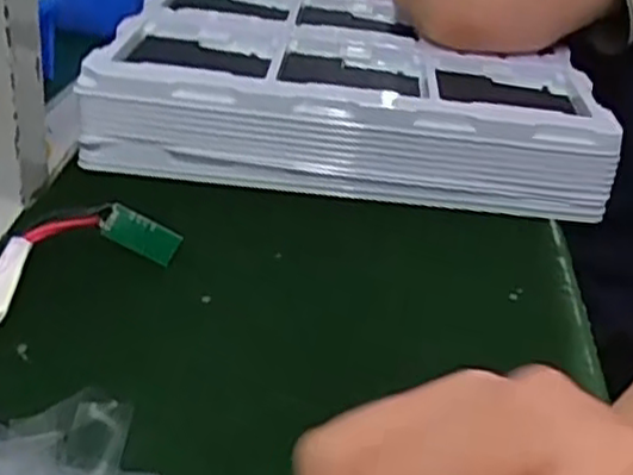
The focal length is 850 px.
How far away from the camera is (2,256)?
0.38 meters

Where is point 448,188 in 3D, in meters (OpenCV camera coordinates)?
(0.076, -0.028, 0.486)

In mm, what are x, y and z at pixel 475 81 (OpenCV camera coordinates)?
(100, -99, 537)

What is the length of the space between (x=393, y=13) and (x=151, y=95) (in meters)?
0.25

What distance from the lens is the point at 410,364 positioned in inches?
15.94

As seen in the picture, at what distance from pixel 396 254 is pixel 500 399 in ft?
0.94

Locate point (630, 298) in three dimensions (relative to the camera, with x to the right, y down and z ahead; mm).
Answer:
(255, 49, 689)

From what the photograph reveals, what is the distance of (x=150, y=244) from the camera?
0.41 meters

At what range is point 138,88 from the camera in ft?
1.56

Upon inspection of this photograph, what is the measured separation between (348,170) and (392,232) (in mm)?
44

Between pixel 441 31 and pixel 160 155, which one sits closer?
pixel 160 155

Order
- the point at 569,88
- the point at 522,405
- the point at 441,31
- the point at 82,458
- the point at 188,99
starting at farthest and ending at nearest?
the point at 441,31 → the point at 569,88 → the point at 188,99 → the point at 82,458 → the point at 522,405

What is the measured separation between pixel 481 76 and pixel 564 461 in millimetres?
414

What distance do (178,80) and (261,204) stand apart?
0.271ft

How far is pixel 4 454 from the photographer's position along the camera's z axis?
0.31 meters

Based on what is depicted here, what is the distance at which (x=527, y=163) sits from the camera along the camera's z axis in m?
0.48

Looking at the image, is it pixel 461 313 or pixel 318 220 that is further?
pixel 318 220

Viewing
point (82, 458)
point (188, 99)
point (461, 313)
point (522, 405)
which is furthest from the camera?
point (188, 99)

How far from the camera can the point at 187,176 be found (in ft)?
1.61

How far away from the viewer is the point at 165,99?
47.3 centimetres

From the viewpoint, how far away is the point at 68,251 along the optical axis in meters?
0.41

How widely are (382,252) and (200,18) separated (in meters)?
0.22

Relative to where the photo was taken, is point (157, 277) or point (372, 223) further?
point (372, 223)
